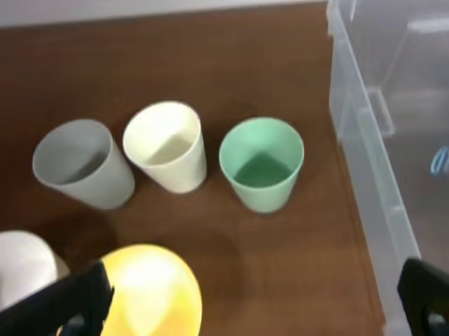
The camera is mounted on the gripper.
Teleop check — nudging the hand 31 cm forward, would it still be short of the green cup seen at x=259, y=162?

no

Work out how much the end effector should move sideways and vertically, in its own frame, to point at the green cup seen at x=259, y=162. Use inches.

You'd move 0.1 in to the right and 2.9 in down.

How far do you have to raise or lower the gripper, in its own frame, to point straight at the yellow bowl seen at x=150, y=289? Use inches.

You'd move 6.6 in down.

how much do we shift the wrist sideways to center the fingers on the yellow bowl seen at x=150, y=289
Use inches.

Best guess: 4.2 in to the left.

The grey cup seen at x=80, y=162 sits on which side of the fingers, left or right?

Left for the grey cup seen at x=80, y=162.

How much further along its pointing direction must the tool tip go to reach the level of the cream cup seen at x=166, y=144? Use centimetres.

Roughly 26.0 cm.

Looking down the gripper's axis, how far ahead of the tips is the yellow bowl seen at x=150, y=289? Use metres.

Close to 0.144 m.

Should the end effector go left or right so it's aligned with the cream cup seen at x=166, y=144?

Should be left.

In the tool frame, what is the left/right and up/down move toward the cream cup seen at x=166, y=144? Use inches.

The alignment correction needed for the cream cup seen at x=166, y=144 in the gripper's frame is 4.2 in to the left and 2.3 in down.

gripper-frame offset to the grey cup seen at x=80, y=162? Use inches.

The hand-frame displacement from the fingertips to the grey cup seen at x=80, y=162 is 7.9 in to the left, 2.8 in down and 9.4 in forward.

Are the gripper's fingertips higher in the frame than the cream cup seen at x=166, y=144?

No.

